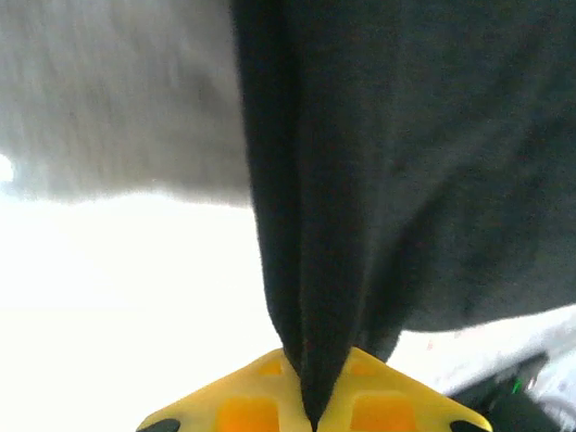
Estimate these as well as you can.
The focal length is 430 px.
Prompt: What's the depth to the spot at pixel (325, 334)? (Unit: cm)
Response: 7.9

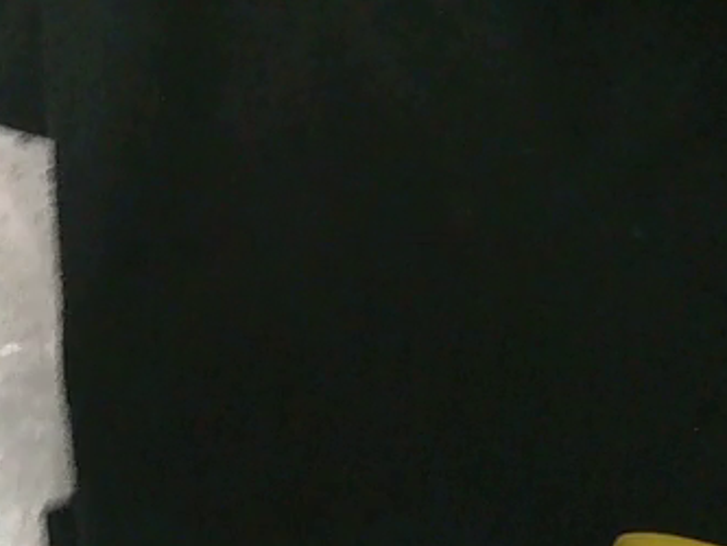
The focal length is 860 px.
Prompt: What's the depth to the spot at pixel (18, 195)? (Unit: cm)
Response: 13.8

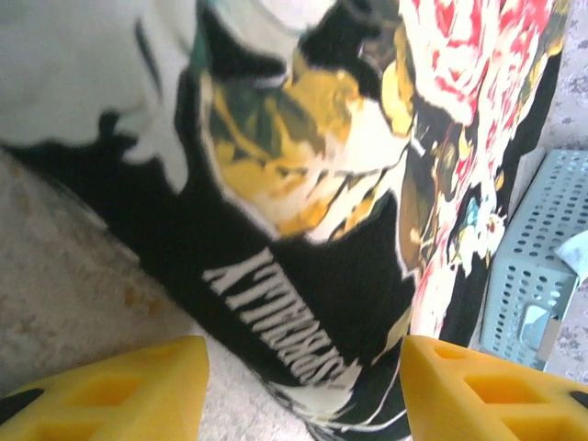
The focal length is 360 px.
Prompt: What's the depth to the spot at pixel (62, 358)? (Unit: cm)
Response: 7.4

